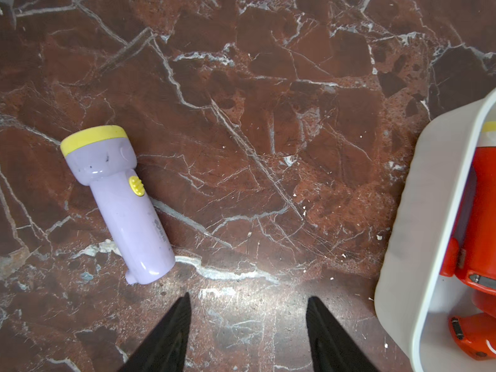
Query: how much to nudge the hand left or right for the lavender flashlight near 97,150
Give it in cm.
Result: Left 11.1cm.
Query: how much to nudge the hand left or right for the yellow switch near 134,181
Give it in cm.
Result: Left 9.3cm.
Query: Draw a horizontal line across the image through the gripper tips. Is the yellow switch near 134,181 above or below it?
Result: Above.
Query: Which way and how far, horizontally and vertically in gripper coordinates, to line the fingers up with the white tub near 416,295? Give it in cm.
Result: Right 13.3cm, down 5.8cm.
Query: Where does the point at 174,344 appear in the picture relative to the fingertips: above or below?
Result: Below.
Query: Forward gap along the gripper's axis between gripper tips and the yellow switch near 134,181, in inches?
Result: 3.7in.
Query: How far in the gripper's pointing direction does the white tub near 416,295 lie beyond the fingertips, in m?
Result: 0.050m.
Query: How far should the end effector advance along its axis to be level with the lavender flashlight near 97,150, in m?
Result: 0.088m.
